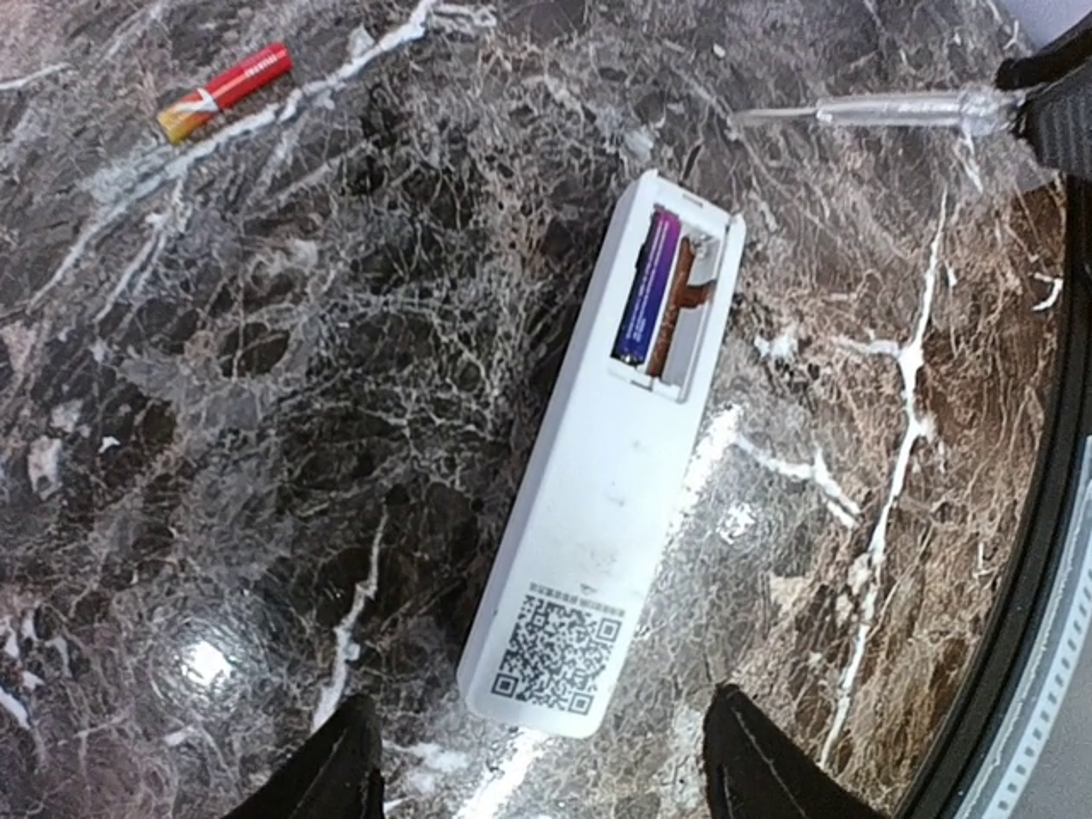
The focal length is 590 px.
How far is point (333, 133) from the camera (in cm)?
15.0
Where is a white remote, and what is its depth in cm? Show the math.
Location: (598, 495)
Edges: (538, 433), (681, 482)
Span in the image = √((681 − 538)² + (482 − 433)²) = 151 px
True span ≈ 3.7 cm
Depth = focal length × true span ÷ span in the image = 590 × 3.7 ÷ 151 = 14.5 cm
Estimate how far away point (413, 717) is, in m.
0.139
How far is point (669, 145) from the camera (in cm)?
17.6
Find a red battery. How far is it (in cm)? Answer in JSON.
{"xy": [227, 89], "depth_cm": 13.5}
